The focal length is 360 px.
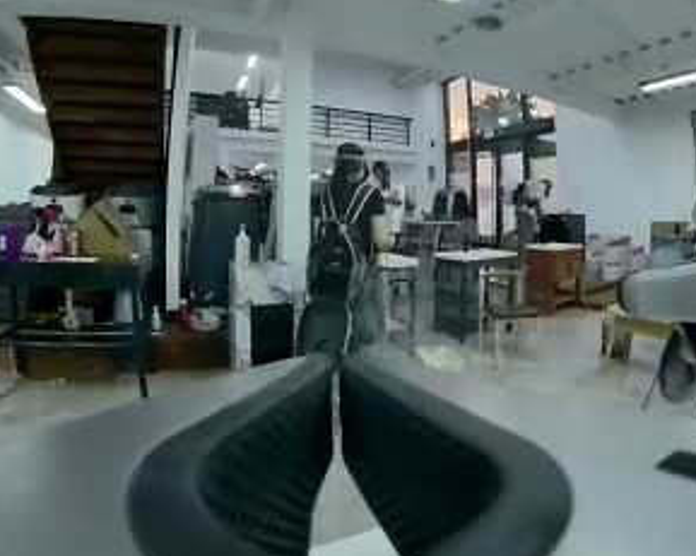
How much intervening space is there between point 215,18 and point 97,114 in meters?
1.719

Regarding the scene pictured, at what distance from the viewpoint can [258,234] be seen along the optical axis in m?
2.701

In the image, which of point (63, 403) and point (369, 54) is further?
point (369, 54)

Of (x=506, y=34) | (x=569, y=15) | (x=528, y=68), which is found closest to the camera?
(x=569, y=15)

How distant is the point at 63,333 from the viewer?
74.80 inches

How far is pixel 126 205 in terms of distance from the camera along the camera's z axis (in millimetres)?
2891

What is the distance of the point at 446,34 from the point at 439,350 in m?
2.754

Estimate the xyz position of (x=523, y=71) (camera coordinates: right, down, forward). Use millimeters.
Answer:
(2058, -2238, 3435)

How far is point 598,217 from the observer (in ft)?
16.736

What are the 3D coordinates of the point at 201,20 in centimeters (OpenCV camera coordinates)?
(-108.7, -184.5, 206.6)

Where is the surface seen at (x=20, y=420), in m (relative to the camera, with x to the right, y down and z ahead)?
(-1.685, 0.868, 1.525)

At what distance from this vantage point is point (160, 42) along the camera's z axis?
2388mm

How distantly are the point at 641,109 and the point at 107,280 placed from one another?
668.7cm

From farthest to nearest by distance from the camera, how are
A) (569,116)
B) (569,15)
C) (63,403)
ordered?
(569,116) → (569,15) → (63,403)

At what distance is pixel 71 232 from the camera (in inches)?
77.45

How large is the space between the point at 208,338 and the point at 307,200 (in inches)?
48.28

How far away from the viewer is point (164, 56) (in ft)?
8.273

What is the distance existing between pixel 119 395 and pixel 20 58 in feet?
11.684

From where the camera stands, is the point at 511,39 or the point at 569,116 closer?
the point at 511,39

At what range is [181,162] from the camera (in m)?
2.534

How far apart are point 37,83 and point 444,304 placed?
438.5cm

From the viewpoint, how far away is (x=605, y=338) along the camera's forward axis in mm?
2699

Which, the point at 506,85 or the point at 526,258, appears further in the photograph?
the point at 526,258
